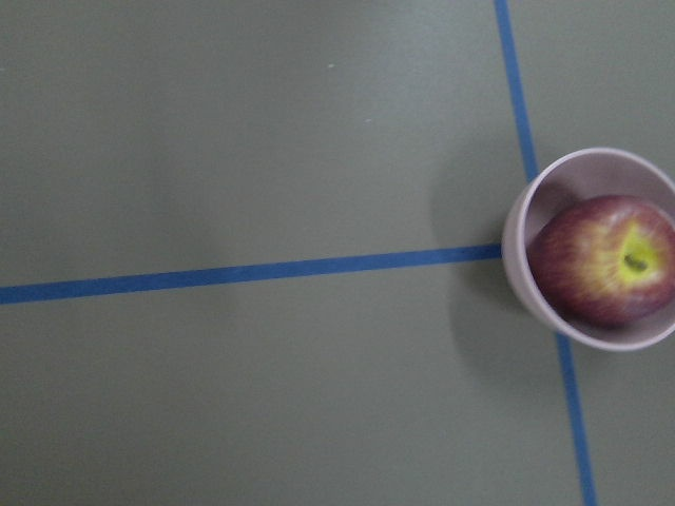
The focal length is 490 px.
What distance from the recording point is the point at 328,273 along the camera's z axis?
30.8cm

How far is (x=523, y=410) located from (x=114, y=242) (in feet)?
0.913

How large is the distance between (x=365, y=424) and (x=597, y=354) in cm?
16.7

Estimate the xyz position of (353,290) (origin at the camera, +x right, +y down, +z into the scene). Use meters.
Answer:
(0.010, 0.022, 0.309)

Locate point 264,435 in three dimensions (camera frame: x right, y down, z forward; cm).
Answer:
(-4.4, 10.8, 29.2)

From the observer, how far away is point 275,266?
304 millimetres

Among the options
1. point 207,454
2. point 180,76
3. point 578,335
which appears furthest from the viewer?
point 180,76

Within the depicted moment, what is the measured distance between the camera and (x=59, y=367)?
0.280m

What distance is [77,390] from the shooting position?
0.280 meters

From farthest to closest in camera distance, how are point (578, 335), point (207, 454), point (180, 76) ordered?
point (180, 76), point (207, 454), point (578, 335)

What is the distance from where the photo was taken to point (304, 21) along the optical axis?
12.81 inches

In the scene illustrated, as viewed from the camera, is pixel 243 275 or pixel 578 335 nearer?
pixel 578 335

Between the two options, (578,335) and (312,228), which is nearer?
(578,335)

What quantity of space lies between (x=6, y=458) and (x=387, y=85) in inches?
12.60

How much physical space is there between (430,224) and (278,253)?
10.2 centimetres

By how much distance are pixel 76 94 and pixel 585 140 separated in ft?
1.118

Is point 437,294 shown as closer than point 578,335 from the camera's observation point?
No

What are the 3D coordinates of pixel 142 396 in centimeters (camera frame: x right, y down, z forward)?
(-11.3, 8.3, 28.5)

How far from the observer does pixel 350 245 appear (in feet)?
1.026

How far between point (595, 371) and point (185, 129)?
1.029 feet

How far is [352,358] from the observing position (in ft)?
0.999

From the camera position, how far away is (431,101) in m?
0.333

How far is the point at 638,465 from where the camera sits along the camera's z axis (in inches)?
12.93
